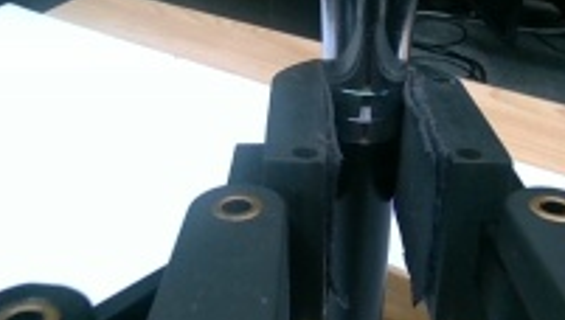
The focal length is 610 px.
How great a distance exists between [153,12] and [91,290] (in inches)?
13.11

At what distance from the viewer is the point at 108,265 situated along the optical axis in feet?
0.94

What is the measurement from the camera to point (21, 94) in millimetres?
413

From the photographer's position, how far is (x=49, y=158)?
0.35 metres

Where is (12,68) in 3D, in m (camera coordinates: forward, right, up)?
(0.439, -0.192, 0.066)

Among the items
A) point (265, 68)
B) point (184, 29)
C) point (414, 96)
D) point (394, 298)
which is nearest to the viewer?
point (414, 96)

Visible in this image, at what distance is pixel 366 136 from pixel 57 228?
257 mm

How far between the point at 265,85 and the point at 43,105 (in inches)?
5.66

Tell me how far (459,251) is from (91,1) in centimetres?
56.3

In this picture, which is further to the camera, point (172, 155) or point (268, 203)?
point (172, 155)

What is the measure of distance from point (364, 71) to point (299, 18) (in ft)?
4.87

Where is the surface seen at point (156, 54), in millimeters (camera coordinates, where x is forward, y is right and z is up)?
(444, -92, 77)

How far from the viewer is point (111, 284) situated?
279mm

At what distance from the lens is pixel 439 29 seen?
6.414ft

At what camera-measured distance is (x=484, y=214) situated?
73 millimetres

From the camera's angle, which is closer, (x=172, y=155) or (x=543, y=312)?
(x=543, y=312)

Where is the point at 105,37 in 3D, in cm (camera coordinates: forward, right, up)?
(47.0, -13.6, 9.5)

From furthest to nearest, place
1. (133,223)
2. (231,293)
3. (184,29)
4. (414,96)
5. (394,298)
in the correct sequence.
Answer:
(184,29) → (133,223) → (394,298) → (414,96) → (231,293)

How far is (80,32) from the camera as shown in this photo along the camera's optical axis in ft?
1.58

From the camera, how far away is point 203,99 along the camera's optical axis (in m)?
0.39

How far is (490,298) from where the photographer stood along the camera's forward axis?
0.07 metres

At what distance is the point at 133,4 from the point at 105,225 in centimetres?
31.7

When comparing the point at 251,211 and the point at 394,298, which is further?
the point at 394,298
